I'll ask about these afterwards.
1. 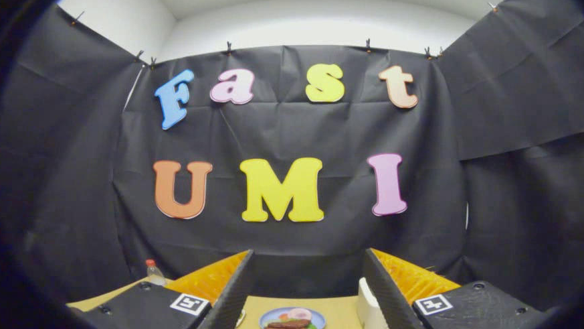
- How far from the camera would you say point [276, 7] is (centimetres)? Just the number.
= 142.1
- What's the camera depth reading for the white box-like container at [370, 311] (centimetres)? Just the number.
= 39.8
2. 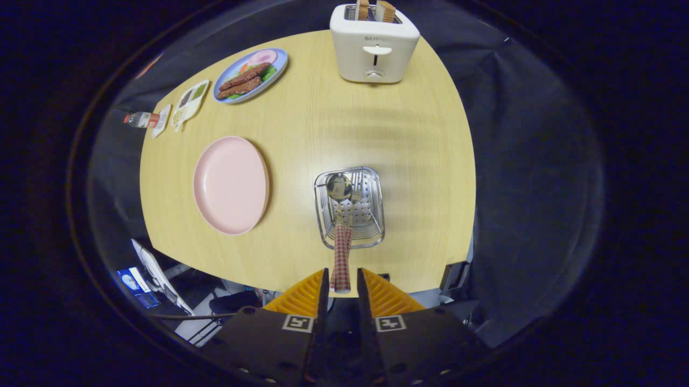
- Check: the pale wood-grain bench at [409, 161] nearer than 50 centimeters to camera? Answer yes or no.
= yes
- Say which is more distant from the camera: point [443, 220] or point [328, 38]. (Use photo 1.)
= point [328, 38]
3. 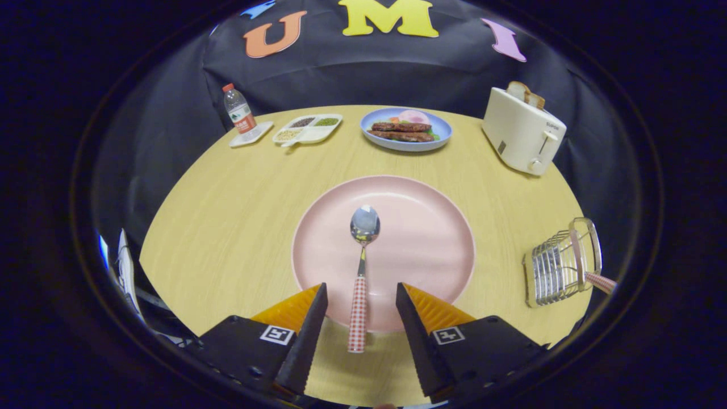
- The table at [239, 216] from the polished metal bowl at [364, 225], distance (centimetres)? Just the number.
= 20.4
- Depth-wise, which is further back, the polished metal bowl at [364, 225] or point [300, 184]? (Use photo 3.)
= point [300, 184]
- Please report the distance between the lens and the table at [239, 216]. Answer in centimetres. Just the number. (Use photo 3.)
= 23.7
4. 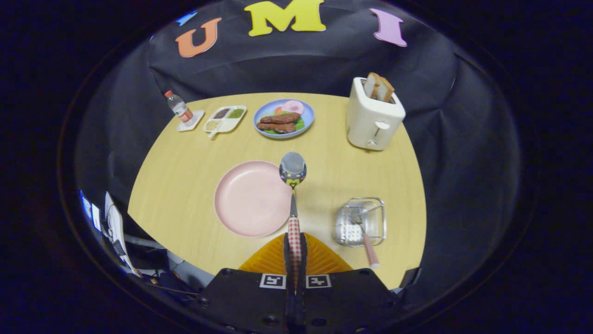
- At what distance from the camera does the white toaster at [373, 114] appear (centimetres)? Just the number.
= 28.6
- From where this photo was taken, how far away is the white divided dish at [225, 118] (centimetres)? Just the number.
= 47.5
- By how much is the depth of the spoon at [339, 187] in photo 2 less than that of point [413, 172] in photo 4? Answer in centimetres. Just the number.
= 8.7
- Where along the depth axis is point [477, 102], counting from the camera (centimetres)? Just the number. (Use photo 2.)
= 36.3
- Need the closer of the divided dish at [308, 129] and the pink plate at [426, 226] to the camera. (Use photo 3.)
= pink plate
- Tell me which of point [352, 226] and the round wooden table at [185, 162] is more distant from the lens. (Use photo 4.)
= round wooden table at [185, 162]
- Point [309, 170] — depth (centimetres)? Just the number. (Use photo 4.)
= 38.0
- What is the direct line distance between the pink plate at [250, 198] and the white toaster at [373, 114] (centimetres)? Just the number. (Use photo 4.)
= 36.4
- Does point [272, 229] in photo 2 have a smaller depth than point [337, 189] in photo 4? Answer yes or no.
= yes
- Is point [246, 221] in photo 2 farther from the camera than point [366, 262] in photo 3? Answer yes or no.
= yes
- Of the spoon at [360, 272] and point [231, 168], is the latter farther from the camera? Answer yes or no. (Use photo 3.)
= yes
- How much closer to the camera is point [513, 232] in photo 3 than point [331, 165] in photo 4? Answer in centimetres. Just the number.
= 18.6
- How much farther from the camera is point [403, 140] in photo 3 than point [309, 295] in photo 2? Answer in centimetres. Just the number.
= 22.0
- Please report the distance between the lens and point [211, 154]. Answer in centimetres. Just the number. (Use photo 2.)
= 26.9
